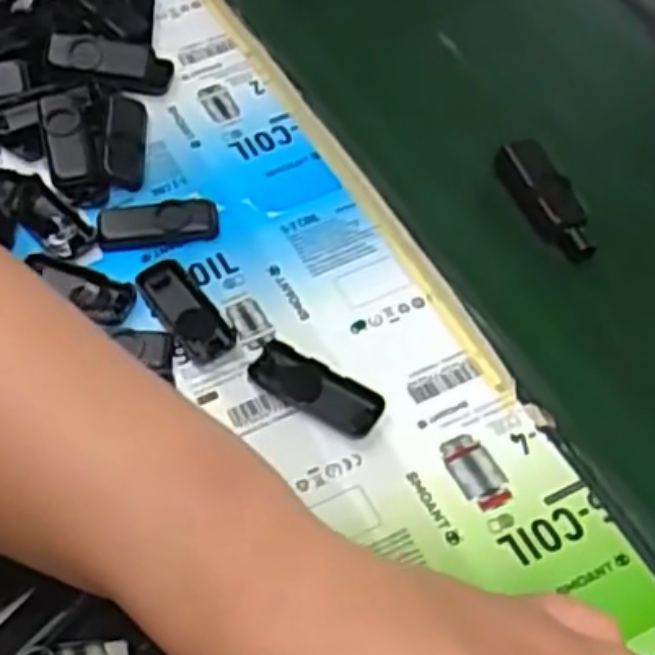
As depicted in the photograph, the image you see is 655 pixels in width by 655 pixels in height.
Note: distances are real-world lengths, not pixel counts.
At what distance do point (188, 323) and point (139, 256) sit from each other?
3.6 cm

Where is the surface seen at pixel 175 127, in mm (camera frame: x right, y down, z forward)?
(-64, -82, 388)

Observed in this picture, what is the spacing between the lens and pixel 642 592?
0.918ft

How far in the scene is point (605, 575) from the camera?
28.2cm

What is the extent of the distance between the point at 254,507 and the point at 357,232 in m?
0.164

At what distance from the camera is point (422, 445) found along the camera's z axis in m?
0.307

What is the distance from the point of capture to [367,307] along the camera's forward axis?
338 millimetres

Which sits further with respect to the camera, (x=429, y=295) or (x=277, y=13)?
(x=277, y=13)

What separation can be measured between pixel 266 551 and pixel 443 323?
14.7 cm

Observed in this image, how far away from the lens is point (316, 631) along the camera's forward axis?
199mm

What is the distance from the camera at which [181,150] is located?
0.383 meters

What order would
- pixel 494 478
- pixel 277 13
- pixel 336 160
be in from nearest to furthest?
pixel 494 478 → pixel 336 160 → pixel 277 13

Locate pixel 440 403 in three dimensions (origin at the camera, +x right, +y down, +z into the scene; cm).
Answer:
(3.7, 2.6, 31.5)

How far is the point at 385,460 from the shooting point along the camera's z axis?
0.995 ft

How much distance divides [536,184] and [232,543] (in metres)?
0.223

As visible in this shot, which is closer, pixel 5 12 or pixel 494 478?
pixel 494 478

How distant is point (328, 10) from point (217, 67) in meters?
0.091

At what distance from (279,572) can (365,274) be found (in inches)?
6.34

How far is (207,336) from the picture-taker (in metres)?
0.324

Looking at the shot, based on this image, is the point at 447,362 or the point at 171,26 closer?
the point at 447,362

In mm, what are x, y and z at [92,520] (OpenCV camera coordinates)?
(-55, 45, 210)

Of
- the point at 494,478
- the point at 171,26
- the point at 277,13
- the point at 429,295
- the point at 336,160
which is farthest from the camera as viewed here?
the point at 277,13

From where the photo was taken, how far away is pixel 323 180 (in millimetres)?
372
